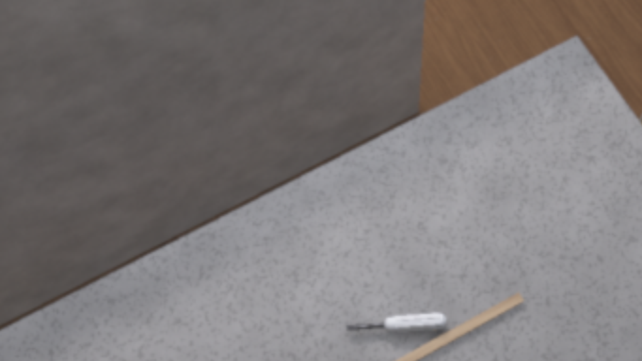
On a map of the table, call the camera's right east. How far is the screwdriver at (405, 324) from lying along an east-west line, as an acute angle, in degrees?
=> 3
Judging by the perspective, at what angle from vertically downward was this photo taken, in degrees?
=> 22
